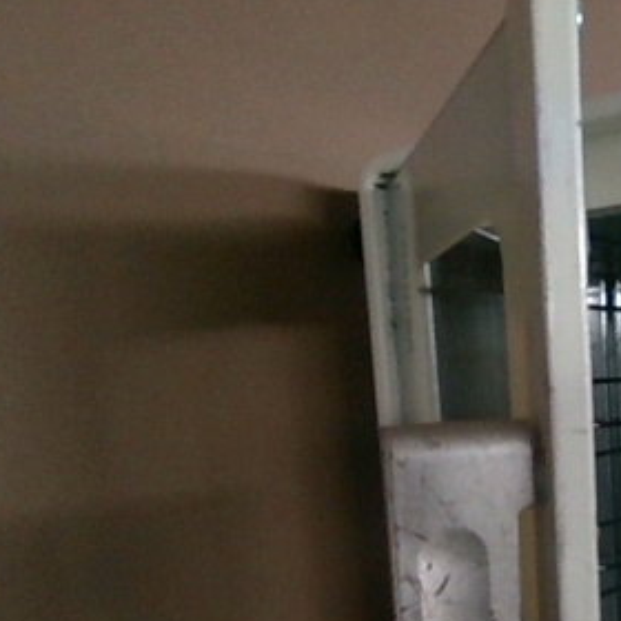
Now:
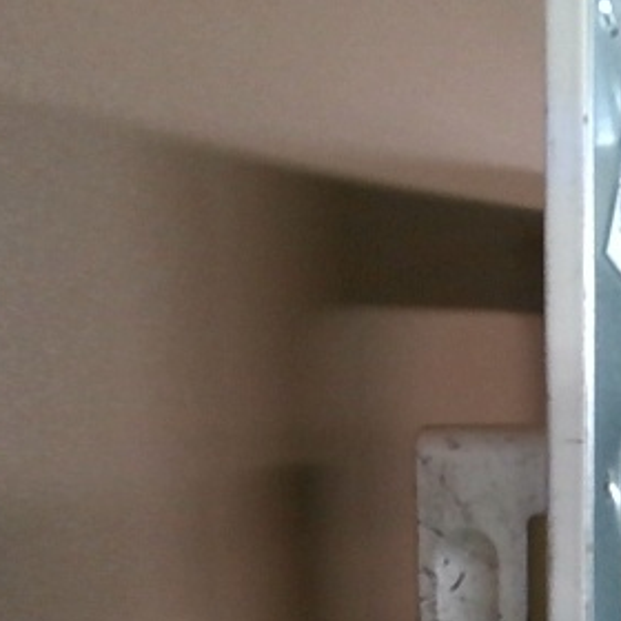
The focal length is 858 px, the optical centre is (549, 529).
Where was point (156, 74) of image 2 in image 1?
out of view
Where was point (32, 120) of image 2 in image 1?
out of view
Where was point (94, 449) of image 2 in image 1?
out of view
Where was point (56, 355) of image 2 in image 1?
out of view
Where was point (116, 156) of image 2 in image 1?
out of view
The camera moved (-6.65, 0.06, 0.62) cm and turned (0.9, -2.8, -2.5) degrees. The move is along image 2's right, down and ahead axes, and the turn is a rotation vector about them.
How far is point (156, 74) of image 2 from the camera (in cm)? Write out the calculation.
Same point in image 1: out of view, so can't triangulate
Depth ~ 18.6 cm
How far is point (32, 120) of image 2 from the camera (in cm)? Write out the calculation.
Same point in image 1: out of view, so can't triangulate
Depth ~ 16.7 cm
